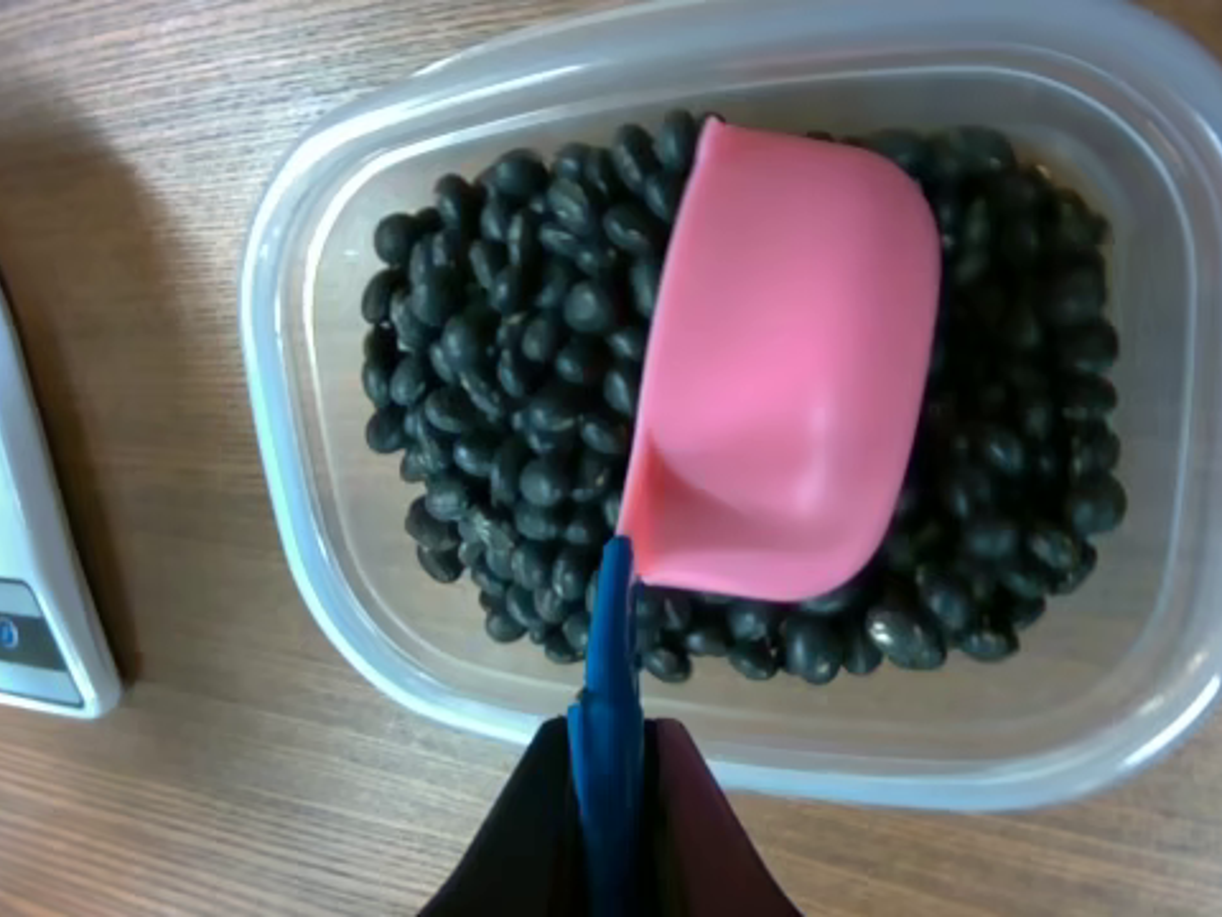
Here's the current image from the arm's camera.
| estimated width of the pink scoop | 4.0 cm. |
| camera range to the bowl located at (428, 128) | 13.1 cm. |
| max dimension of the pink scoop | 6.9 cm. |
